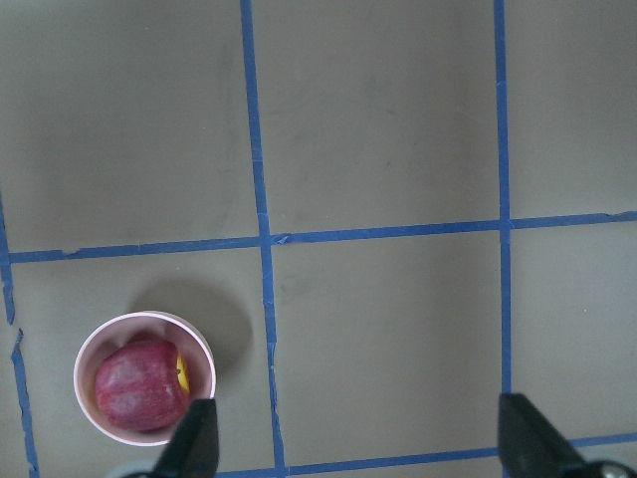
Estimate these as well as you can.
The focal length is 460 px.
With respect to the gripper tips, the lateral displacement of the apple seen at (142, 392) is 16cm to the left.
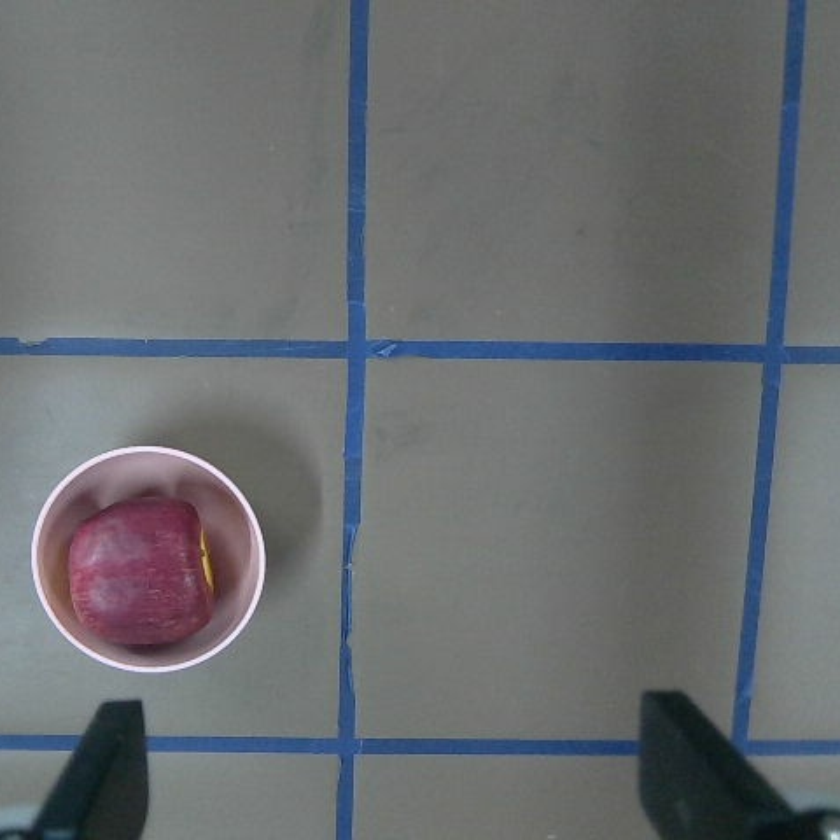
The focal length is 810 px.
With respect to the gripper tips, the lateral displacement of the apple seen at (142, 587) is 10cm to the left.
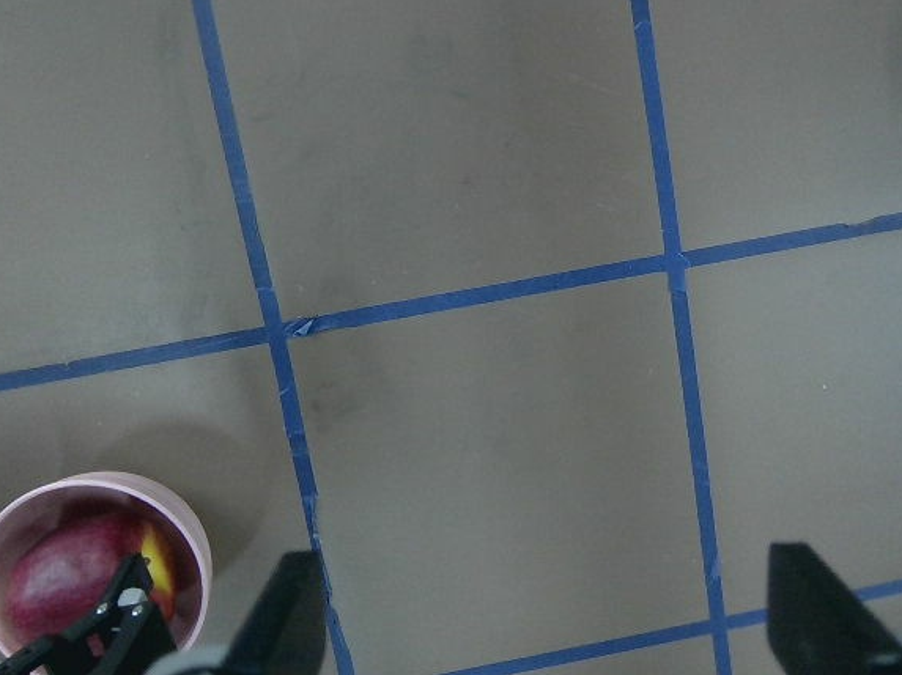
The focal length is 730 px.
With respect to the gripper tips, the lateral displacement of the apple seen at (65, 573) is 23cm to the left.
